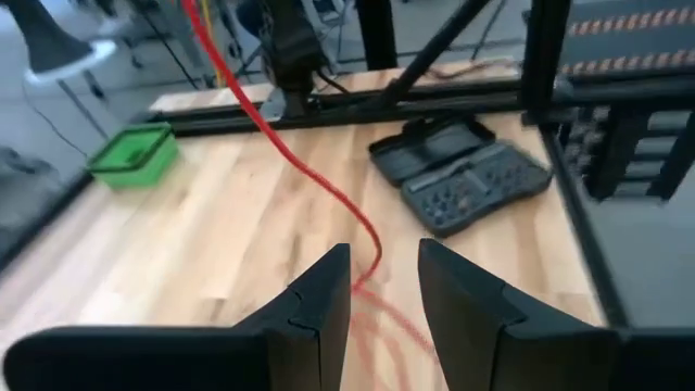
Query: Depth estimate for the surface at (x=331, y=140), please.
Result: 22.0 inches
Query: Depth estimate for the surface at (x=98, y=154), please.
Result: 23.4 inches
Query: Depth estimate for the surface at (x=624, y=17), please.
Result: 84.4 inches
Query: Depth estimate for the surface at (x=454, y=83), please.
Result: 22.7 inches
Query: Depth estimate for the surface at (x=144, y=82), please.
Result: 123.7 inches
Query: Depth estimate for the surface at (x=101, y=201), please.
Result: 22.4 inches
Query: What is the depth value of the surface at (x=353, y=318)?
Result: 13.4 inches
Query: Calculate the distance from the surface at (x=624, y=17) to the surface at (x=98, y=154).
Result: 111.3 inches
